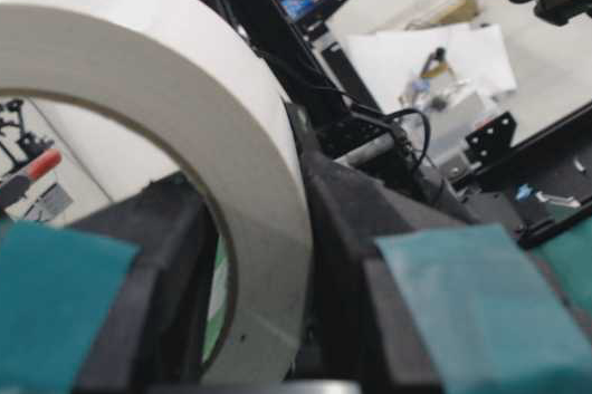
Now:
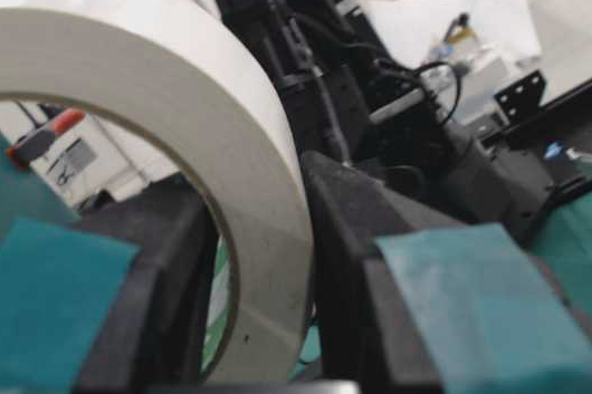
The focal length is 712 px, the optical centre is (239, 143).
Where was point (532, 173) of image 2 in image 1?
[503, 216]
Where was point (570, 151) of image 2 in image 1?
[539, 193]
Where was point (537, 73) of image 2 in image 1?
[508, 114]
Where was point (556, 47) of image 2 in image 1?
[530, 82]
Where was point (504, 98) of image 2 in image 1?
[475, 140]
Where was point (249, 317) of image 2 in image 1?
moved
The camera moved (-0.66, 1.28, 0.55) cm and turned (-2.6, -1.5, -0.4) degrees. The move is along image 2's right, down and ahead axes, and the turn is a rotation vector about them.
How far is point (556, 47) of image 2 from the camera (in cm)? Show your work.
Match in image 1: (530, 82)
Lens distortion: small
With the camera's turn undone = (530, 82) rotated by (2.6, 1.5, 0.4) degrees = (554, 51)
Disparity in y = 51 − 47 = 4 px, too small to triangulate
Depth by eye ≈ 273.0 cm
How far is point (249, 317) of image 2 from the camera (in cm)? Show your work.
Match in image 1: it moved, so can't triangulate
Depth by eye ≈ 13.3 cm
